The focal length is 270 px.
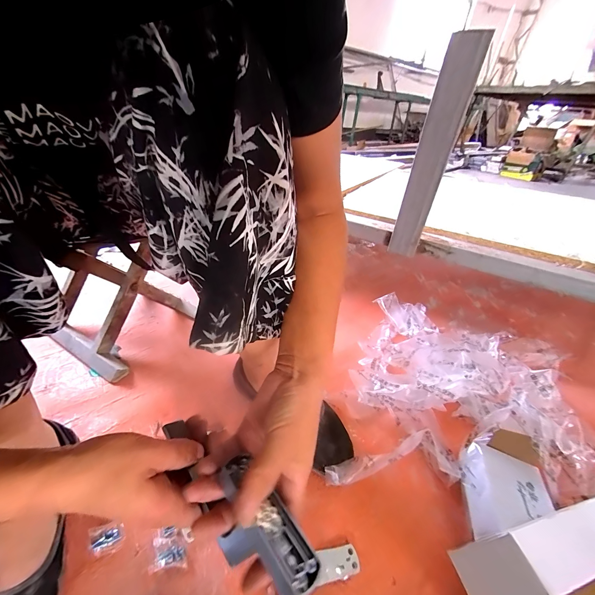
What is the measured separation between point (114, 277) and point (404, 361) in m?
0.569

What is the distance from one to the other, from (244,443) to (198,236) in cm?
19.2

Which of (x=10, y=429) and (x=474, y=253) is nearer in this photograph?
(x=10, y=429)

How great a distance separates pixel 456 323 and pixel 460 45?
0.573m

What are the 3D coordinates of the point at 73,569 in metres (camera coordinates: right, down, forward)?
(-0.254, 0.308, 0.305)

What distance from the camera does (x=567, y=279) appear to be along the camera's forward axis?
0.528 metres

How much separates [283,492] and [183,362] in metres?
0.402

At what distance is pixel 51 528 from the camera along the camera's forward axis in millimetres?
297

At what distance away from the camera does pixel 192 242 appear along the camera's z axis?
231 mm

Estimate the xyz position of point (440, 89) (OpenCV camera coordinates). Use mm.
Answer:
(238, -346, 448)

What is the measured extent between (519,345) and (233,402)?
0.641m

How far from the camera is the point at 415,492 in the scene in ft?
1.252

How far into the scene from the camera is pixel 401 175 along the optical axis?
51.85 inches

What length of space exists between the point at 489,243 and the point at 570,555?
564 millimetres

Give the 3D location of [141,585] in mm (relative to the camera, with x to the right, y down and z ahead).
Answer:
(-173, 321, 300)

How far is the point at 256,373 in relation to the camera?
39.9 centimetres

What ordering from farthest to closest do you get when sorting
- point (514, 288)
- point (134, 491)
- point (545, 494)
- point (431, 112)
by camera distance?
point (514, 288), point (431, 112), point (545, 494), point (134, 491)

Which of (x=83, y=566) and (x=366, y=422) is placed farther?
(x=366, y=422)

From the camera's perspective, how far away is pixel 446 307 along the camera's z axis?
0.797 metres

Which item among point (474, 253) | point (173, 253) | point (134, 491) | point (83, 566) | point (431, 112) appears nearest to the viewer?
point (134, 491)

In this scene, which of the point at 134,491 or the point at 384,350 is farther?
the point at 384,350

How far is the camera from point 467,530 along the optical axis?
1.150ft

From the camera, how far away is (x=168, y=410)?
1.521ft
